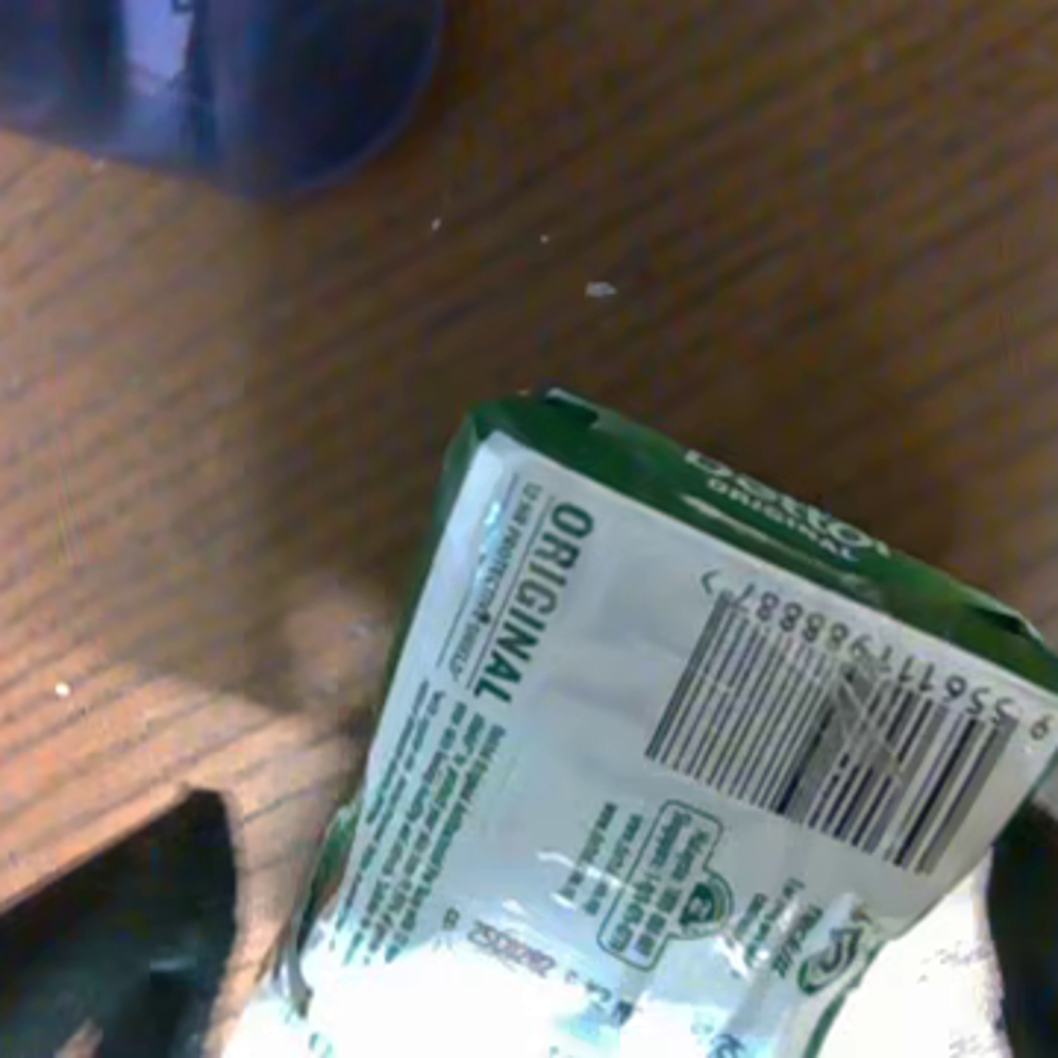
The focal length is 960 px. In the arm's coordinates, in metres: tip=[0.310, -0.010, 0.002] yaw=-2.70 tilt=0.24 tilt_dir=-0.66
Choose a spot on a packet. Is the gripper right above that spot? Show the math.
Packet: at (727, 724)
Where the gripper would land: (609, 875)
Offset right in the image: about 0.010 m
Offset up in the image: about 0.024 m
Image right, in the arm's axes = (cos(yaw), sin(yaw)) = (cos(-2.70), sin(-2.70)) = (-0.904, -0.427)
Image up, in the arm's axes = (-sin(yaw), cos(yaw)) = (0.427, -0.904)
Move = offset right * image right + offset up * image up = 0.010 * (-0.904, -0.427) + 0.024 * (0.427, -0.904) = (0.001, -0.026) m
New position = tip + move = (0.310, -0.010) + (0.001, -0.026) = (0.311, -0.036) m
Distance to move = sqrt(0.001^2 + (-0.026)^2) = 0.026 m
Lined up (within 0.02 m)? 0.026 >= 0.02, so no
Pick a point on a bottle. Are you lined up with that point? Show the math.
Bottle: at (245, 92)
Where the gripper would land: (609, 875)
Offset right in the image: about -0.038 m
Offset up in the image: about 0.076 m
Image right, in the arm's axes = (cos(yaw), sin(yaw)) = (cos(-2.70), sin(-2.70)) = (-0.904, -0.427)
Image up, in the arm's axes = (-sin(yaw), cos(yaw)) = (0.427, -0.904)
Move = offset right * image right + offset up * image up = -0.038 * (-0.904, -0.427) + 0.076 * (0.427, -0.904) = (0.067, -0.052) m
New position = tip + move = (0.310, -0.010) + (0.067, -0.052) = (0.377, -0.062) m
Distance to move = sqrt(0.067^2 + (-0.052)^2) = 0.085 m
Lined up (within 0.02 m)? 0.085 >= 0.02, so no
